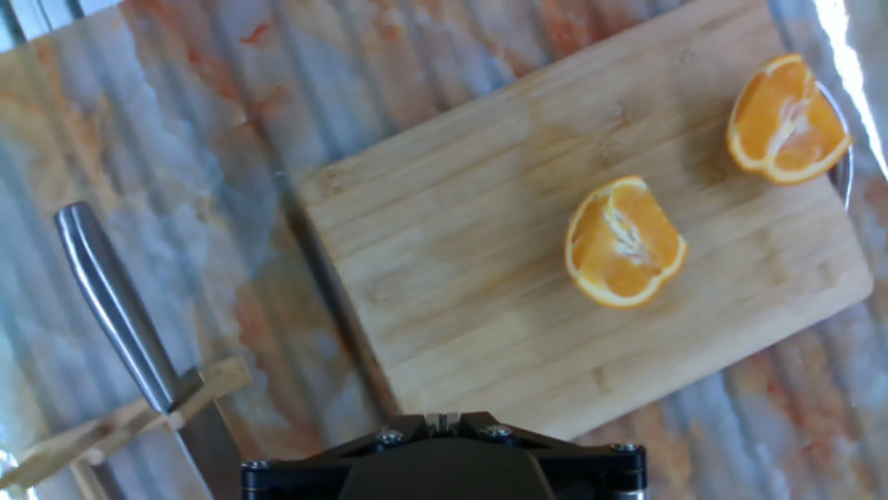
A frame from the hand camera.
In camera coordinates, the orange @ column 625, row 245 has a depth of 39 cm.
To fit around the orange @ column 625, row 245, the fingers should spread 7 cm.
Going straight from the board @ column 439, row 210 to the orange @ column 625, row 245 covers 12 cm.
